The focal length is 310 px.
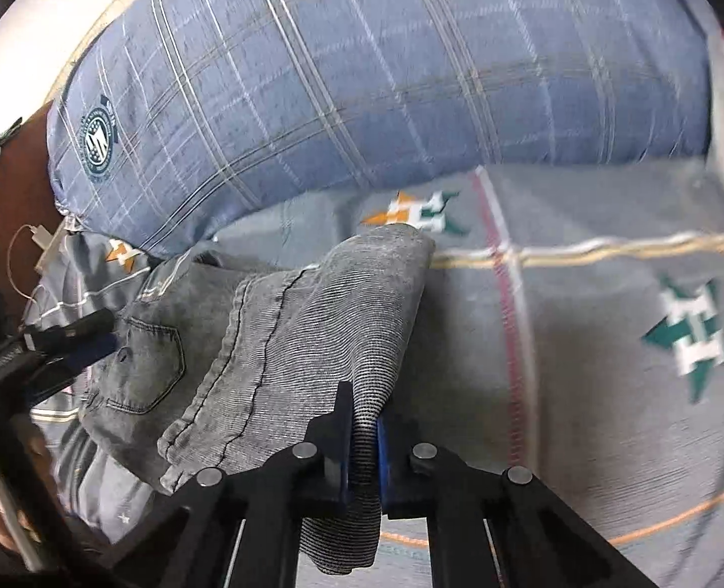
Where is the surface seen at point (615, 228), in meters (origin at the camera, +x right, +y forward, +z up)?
(0.211, 0.189, 0.056)

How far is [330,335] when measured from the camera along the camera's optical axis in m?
0.15

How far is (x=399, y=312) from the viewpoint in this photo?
0.479 ft

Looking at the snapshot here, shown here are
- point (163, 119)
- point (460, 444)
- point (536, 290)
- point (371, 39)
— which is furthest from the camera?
point (163, 119)

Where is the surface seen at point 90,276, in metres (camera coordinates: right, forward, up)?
(-0.493, 0.401, 0.036)

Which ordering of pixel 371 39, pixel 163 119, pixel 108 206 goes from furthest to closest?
pixel 108 206
pixel 163 119
pixel 371 39

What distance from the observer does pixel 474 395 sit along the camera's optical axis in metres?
0.16

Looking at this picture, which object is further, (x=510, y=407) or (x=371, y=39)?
(x=371, y=39)

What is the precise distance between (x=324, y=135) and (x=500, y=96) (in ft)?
0.67

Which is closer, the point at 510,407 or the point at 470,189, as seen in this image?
the point at 510,407

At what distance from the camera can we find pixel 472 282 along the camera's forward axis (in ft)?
0.69

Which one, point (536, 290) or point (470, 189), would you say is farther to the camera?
point (470, 189)

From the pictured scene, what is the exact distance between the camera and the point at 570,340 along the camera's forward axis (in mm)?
160

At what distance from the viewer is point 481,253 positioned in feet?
0.73

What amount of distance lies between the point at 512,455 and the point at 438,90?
0.33m

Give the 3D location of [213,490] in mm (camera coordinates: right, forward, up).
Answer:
(-37, 59, -48)

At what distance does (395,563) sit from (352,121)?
0.39m

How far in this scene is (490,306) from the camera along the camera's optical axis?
0.636ft

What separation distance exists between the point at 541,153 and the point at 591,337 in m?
0.23

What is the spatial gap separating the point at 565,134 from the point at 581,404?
28.7 centimetres

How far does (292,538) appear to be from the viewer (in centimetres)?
5.3

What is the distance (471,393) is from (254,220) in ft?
1.11

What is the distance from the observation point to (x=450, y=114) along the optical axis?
28.2 cm
